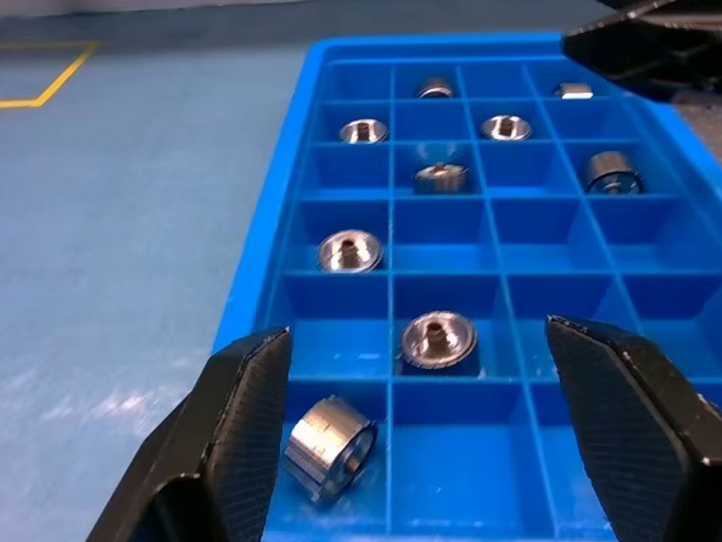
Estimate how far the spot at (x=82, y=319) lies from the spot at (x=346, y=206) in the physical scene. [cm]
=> Around 15.5cm.
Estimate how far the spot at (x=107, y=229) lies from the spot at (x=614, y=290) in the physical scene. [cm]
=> Around 29.6cm.
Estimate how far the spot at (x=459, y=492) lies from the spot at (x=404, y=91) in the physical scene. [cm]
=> Around 29.3cm.
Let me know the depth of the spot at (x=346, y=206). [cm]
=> Around 25.9cm.
